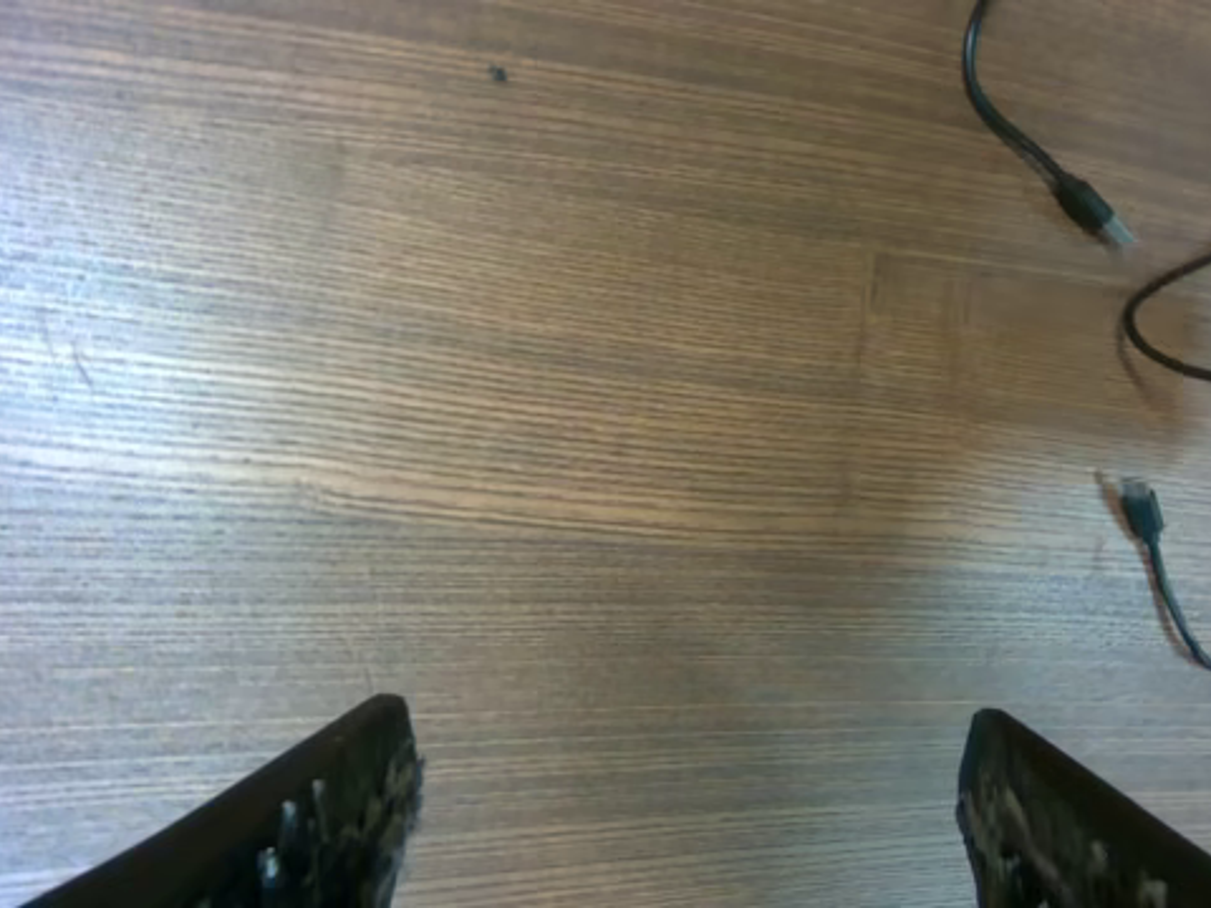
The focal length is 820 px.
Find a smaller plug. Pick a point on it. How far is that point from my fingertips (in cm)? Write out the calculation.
Where the fingertips would meet: pixel (691, 745), depth ≈ 9.5 cm
Smaller plug: pixel (1144, 518), depth ≈ 29.7 cm
Ahead = object depth - fingertip depth = 29.7 - 9.5 = 20.2 cm
Right of the fingertips ≈ 16.3 cm
Down from the fingertips ≈ -1.1 cm
Distance = √(ahead² + right² + down²) = √(20.2² + 16.3² + (-1.1)²) = 26.0 cm
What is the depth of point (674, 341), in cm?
25.2
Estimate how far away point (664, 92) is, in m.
0.25
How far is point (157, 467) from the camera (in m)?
0.21
